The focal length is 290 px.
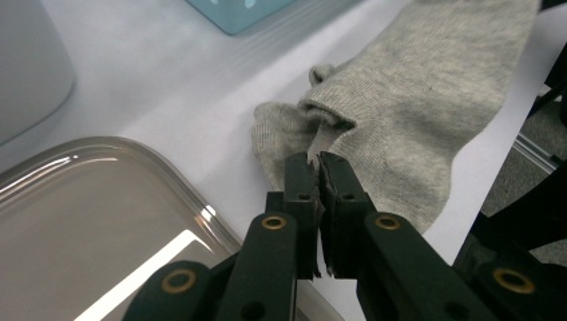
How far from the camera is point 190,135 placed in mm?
140

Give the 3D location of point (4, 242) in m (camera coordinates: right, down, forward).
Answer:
(-0.102, 0.030, 0.105)

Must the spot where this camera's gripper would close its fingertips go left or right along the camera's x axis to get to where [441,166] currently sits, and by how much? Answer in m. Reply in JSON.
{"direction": "right", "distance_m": 0.055}

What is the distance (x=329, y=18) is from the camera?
0.195 metres

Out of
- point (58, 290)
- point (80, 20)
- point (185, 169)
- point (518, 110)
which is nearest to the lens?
point (58, 290)

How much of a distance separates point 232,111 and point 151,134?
4.0cm

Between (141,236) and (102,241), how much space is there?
0.014 m

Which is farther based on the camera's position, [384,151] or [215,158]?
[215,158]

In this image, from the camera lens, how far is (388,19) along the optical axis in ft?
0.675

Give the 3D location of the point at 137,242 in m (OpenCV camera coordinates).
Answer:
(-0.058, 0.032, 0.113)

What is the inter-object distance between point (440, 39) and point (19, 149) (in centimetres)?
19.2

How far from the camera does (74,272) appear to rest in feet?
0.345

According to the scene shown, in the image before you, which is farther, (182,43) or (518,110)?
(518,110)

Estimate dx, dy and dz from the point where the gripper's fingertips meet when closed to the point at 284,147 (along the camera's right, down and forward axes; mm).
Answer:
(-10, -8, 15)

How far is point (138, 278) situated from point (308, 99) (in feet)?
0.305

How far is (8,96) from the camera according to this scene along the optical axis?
0.351 feet

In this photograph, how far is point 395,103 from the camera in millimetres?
128

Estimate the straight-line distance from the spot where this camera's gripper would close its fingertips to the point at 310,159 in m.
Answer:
0.004

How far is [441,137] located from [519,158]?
1174mm

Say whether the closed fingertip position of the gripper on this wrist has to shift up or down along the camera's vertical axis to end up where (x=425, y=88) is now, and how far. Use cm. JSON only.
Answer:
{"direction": "up", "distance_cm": 3.4}

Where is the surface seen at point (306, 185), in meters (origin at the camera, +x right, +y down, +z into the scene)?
(0.007, 0.007, 0.085)

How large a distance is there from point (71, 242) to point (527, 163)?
50.84 inches

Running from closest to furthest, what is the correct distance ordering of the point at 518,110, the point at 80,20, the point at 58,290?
the point at 58,290 → the point at 80,20 → the point at 518,110

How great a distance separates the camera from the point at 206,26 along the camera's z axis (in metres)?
0.172

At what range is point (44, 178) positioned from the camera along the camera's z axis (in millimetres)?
116

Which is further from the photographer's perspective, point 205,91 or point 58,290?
point 205,91

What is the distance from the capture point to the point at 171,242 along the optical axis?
115mm
